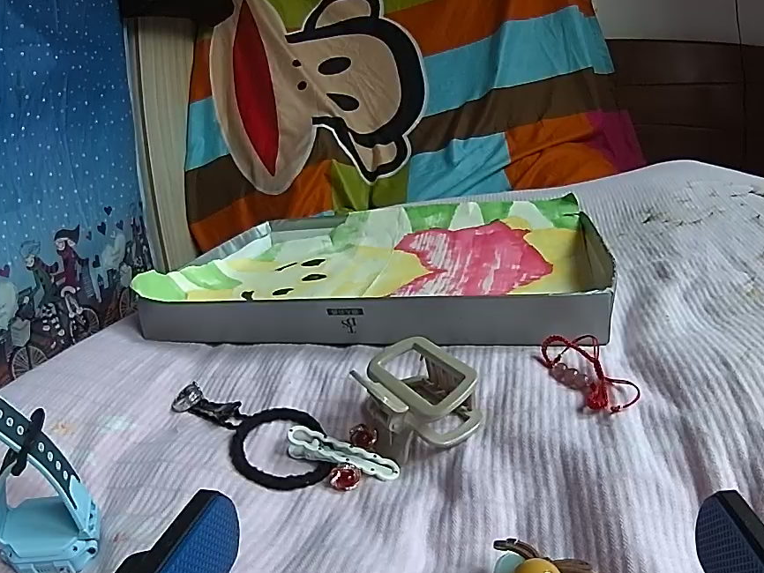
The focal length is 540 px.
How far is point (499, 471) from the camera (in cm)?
23.3
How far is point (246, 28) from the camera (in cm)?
137.0
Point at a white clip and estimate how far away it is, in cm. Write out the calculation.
Pixel: (340, 452)
Opposite edges: (286, 439), (398, 476)
Size in pixels = sqrt((398 - 286)**2 + (476 - 439)**2) = 118 px
Actual size ~ 5.8 cm
Depth = focal length * actual size / size in pixels = 540 * 5.8 / 118 = 26.5 cm
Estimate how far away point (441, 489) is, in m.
0.232
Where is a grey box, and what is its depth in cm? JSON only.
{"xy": [370, 323], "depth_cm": 33.3}
